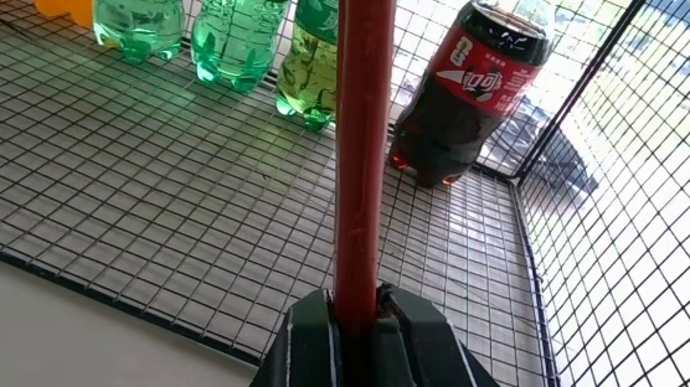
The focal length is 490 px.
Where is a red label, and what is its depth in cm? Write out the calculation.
Location: (488, 80)
Opposite edges: (439, 50), (520, 94)
Apparent span = √((520 − 439)² + (94 − 50)²) = 92 px
Actual span ≈ 5.6 cm
Depth = focal length × actual span / apparent span = 490 × 5.6 / 92 = 29.8 cm
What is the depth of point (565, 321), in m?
0.264
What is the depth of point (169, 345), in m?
0.190
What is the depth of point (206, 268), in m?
0.225
